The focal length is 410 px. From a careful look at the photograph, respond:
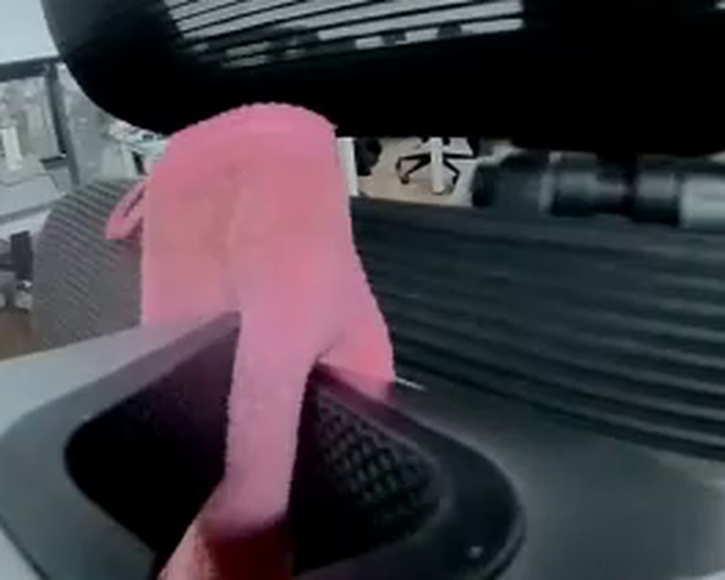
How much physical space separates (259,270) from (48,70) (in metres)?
3.60

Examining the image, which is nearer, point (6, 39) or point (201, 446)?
point (201, 446)

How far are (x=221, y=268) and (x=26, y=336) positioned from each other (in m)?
2.09

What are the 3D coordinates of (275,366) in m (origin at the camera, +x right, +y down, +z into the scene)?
(-0.020, 0.019, 0.103)

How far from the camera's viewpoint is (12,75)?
6.943ft

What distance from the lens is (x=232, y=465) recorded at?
0.11 metres

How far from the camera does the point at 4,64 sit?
1990mm

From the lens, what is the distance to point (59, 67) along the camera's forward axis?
2.35m

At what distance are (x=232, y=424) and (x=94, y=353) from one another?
41mm

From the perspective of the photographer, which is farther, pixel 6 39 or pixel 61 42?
pixel 6 39

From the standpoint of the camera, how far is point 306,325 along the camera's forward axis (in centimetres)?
10.4

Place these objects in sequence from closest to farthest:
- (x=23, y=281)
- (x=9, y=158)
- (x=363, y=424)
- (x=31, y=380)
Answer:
(x=31, y=380) → (x=363, y=424) → (x=9, y=158) → (x=23, y=281)

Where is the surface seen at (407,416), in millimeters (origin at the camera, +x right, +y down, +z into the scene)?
(9, 25, 87)

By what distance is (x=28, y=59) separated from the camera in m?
2.09

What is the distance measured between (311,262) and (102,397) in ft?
0.18

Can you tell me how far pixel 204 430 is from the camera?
0.10 metres

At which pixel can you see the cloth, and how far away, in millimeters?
(243, 279), 102 millimeters

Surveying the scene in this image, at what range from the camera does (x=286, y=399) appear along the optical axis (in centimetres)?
10.5
